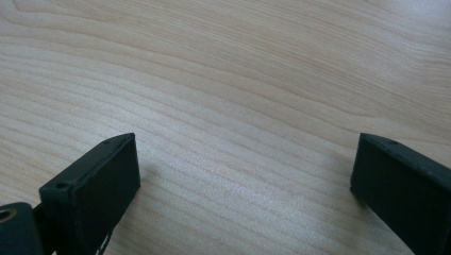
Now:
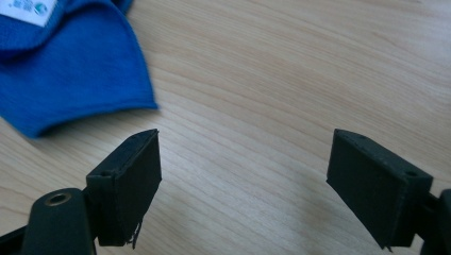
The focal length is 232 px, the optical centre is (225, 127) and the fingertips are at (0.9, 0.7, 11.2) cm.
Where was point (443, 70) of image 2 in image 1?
[417, 26]
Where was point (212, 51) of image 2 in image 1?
[166, 17]
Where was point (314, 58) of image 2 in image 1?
[281, 19]
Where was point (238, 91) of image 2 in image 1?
[198, 60]
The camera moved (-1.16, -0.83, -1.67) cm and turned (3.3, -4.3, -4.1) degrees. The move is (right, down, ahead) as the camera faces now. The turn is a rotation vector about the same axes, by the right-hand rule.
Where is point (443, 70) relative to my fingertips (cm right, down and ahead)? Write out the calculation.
Match in image 1: (417, 26)
Lens distortion: small
Corrected for the turn = (417, 26) rotated by (-3.3, 4.3, 4.1) degrees = (450, 50)
Disparity in y = 50 − 70 = -20 px
Pixels from centre = 50 − 127 = -77 px
Depth = (focal length × move down − pixels from centre × move ahead) / disparity = (232 × (-0.83) − (-77) × (-1.67)) / (-20) = (-192.56 − 128.59) / (-20) = -321.15 / (-20) = 16.1 cm
Right of the camera ≈ 15.3 cm
Down from the camera ≈ -4.0 cm
From the fingertips = (right, down, depth) − fingertips = (15.3, -4.0, 16.1) − (0.9, 0.7, 11.2) = (14.4, -4.7, 4.9) cm
Is that point where the fingertips would close? no
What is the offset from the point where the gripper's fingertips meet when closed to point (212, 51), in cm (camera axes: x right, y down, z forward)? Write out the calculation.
Match in image 1: (166, 17)
Lens distortion: small
Corrected for the turn = (166, 17) rotated by (-3.3, 4.3, 4.1) degrees = (193, 31)
Disparity in y = 31 − 51 = -20 px
Pixels from centre = 31 − 127 = -96 px
Depth = (focal length × move down − pixels from centre × move ahead) / disparity = (232 × (-0.83) − (-96) × (-1.67)) / (-20) = (-192.56 − 160.32) / (-20) = -352.88 / (-20) = 17.6 cm
Right of the camera = (x − centre x) × depth / focal length = (212 − 225) × 17.6 / 232 = -1.0 cm
Down from the camera = (y − centre y) × depth / focal length = (51 − 127) × 17.6 / 232 = -5.8 cm
From the fingertips = (right, down, depth) − fingertips = (-1.0, -5.8, 17.6) − (0.9, 0.7, 11.2) = (-1.9, -6.5, 6.4) cm
Is that point where the fingertips would close? no
